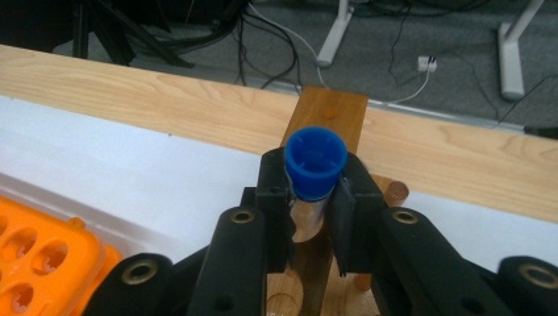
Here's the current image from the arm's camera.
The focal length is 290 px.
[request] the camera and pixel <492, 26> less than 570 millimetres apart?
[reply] No
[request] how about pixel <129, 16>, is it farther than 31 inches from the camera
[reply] Yes
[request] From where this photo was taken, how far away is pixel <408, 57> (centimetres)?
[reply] Approx. 129.7 centimetres
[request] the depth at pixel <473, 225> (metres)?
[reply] Approx. 0.192 metres
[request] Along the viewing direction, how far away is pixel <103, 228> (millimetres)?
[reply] Approx. 209 millimetres
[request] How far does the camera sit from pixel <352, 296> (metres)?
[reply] Approx. 0.157 metres
